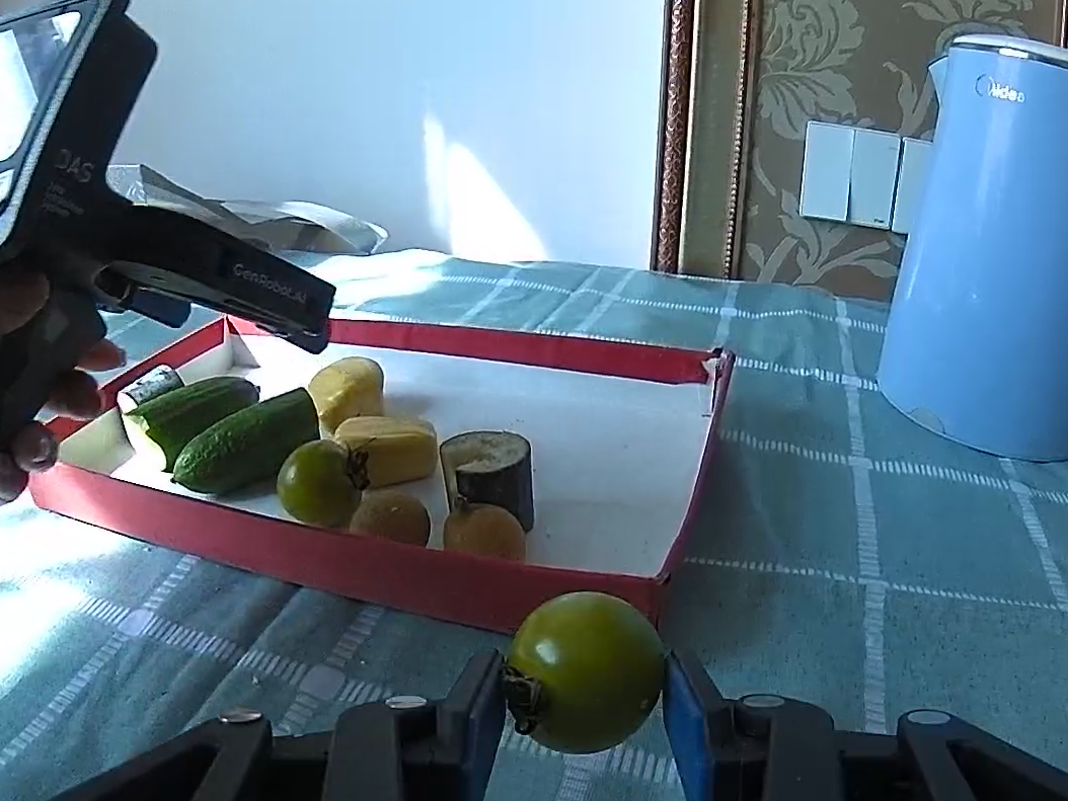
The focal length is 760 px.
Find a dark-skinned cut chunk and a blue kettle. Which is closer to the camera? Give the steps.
Dark-skinned cut chunk: at (491, 467), depth ≈ 28.3 cm
Blue kettle: at (1011, 247), depth ≈ 34.5 cm
Comparison: 28.3 < 34.5
Answer: dark-skinned cut chunk
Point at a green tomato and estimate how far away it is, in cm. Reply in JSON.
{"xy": [319, 482], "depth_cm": 28.7}
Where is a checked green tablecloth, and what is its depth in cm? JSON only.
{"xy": [996, 581], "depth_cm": 28.6}
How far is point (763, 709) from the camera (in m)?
0.10
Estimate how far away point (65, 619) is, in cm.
24.9
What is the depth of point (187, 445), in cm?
30.6
